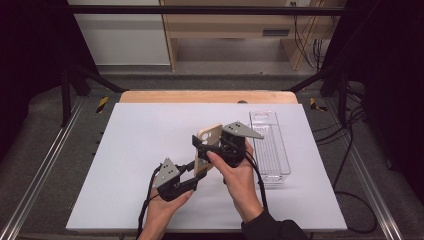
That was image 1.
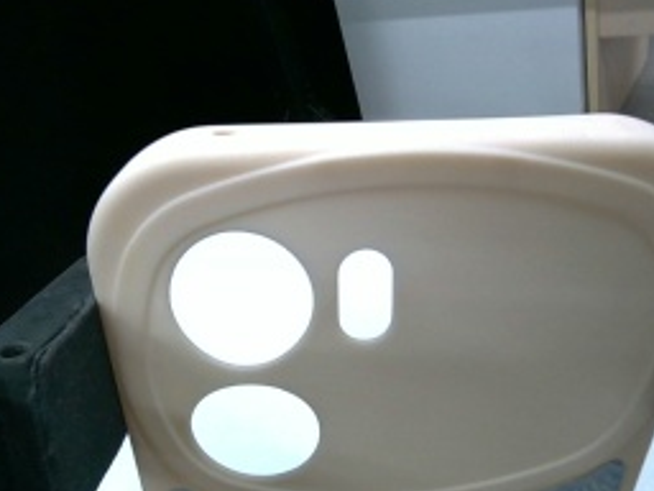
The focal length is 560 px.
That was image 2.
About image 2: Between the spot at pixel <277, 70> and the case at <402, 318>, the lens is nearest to the case at <402, 318>.
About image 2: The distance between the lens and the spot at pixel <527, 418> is 3.2 inches.
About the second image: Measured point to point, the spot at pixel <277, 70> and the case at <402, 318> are 61.6 inches apart.
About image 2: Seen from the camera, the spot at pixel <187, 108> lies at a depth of 58.7 inches.
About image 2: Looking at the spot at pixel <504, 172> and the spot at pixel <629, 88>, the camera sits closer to the spot at pixel <504, 172>.
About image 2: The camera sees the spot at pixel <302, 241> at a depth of 2.8 inches.
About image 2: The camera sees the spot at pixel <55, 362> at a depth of 2.7 inches.
